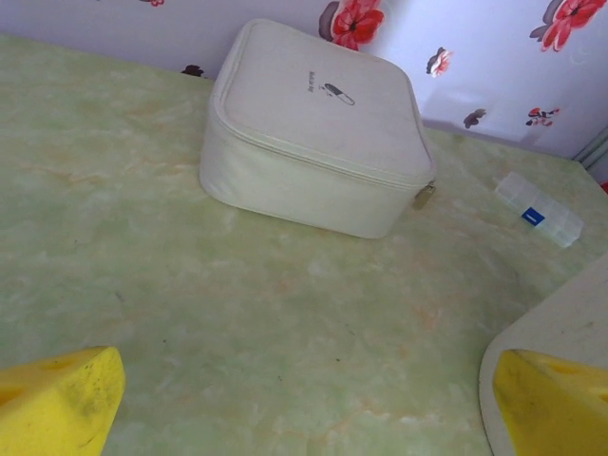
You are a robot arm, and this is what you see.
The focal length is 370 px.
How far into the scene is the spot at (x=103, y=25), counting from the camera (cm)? ~46.2 cm
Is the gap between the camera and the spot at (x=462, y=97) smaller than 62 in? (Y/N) Y
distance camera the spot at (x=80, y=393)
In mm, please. ~76 mm
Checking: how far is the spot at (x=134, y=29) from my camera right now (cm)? ~47.1 cm
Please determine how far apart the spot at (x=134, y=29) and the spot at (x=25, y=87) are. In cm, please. ~15.3 cm
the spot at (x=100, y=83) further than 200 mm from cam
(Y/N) Y
